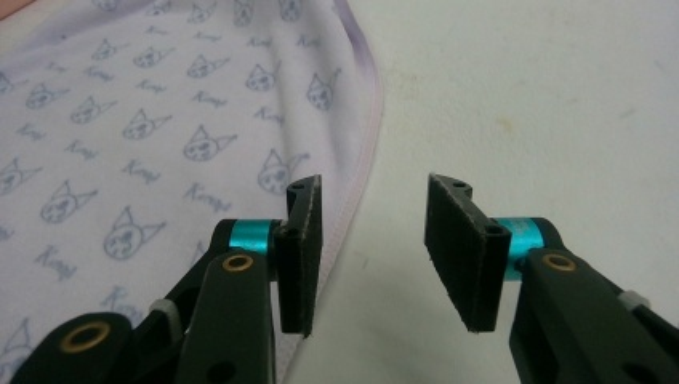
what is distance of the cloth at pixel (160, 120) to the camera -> 218 mm from the camera.
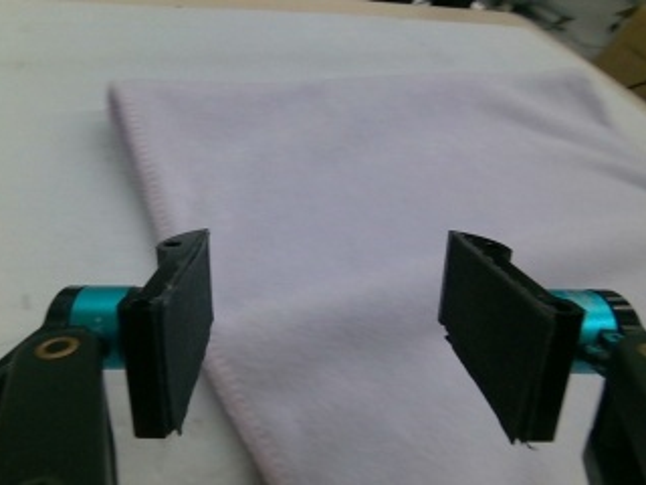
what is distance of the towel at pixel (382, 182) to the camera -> 226 mm from the camera.
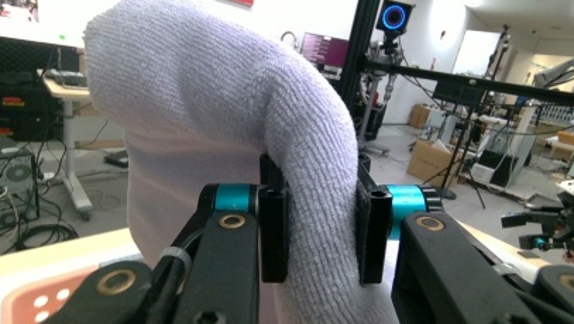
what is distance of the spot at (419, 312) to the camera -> 70 mm from the camera.
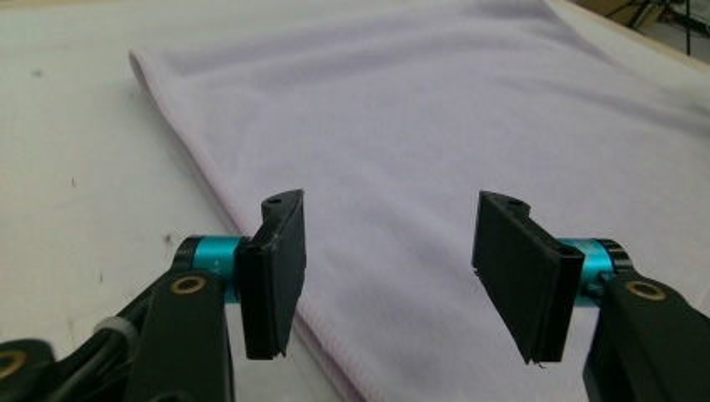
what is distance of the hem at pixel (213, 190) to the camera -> 174 mm from the camera.
